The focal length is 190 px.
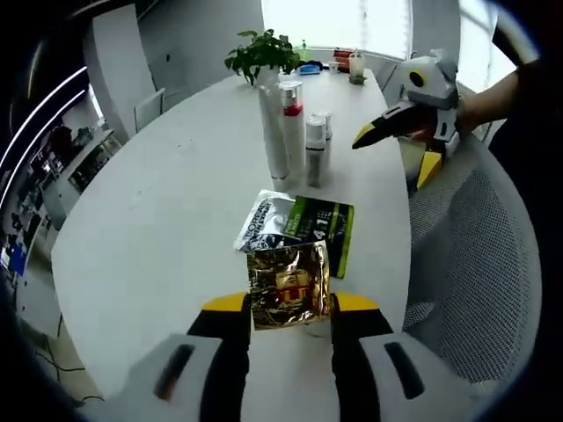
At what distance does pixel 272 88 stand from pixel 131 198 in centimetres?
44.9

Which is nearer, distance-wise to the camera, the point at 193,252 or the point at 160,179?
the point at 193,252

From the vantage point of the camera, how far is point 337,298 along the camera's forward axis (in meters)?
0.100

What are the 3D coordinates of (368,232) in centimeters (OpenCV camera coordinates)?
(12.5, 3.4, 25.9)

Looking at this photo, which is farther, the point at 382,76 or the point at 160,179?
the point at 382,76

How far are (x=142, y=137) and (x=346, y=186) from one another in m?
0.925

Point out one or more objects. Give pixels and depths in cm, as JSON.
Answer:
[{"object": "table", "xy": [168, 219], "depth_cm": 31.1}, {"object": "gold sachet", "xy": [288, 284], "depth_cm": 12.4}, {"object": "bottles", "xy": [295, 132], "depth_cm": 27.5}, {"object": "dark sachet", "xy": [300, 224], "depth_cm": 27.4}]

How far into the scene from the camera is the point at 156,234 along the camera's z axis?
0.291 meters

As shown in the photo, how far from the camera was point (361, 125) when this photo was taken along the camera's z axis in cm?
46.5

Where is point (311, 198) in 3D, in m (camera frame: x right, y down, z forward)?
(0.044, -0.020, 0.309)

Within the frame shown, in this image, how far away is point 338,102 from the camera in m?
0.590

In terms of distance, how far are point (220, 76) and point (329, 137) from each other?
2764 millimetres

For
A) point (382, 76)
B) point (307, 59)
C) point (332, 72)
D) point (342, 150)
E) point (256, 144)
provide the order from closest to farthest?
1. point (342, 150)
2. point (256, 144)
3. point (332, 72)
4. point (307, 59)
5. point (382, 76)

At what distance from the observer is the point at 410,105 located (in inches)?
7.63

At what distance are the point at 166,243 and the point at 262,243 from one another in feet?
0.589

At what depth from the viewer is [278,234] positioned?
0.268 metres

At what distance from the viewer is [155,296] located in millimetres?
217

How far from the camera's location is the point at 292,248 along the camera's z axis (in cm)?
13.6
